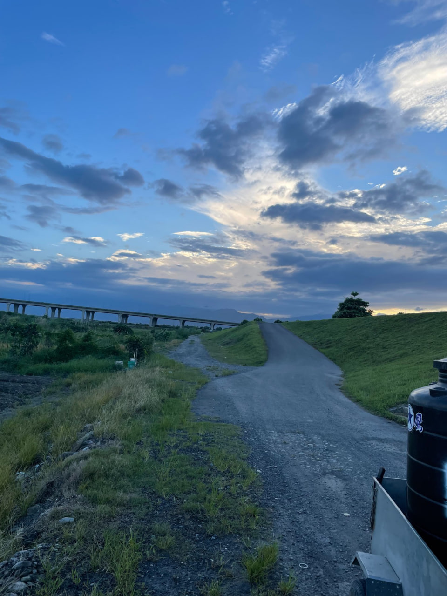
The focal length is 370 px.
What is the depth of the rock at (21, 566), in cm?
368.4
